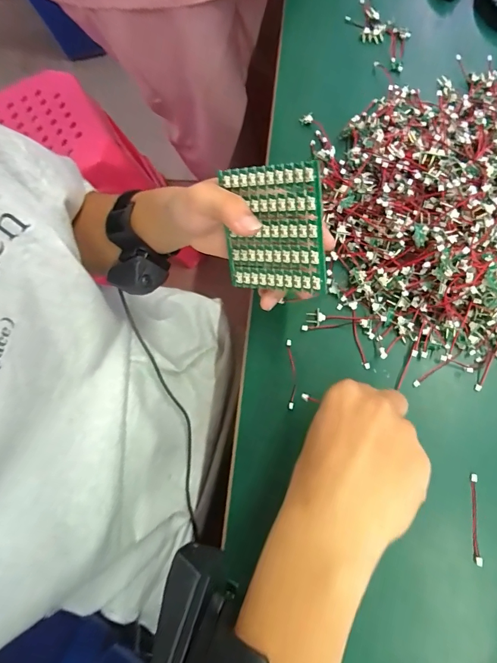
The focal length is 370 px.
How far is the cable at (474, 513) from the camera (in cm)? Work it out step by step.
Edge pixels: (472, 473), (478, 566)
Actual span ≈ 7.0 cm
Apparent span = sqrt((478 - 472)^2 + (566 - 473)^2) = 93 px
Distance from the camera = focal length * actual span / apparent span = 370 * 7.0 / 93 = 27.8 cm
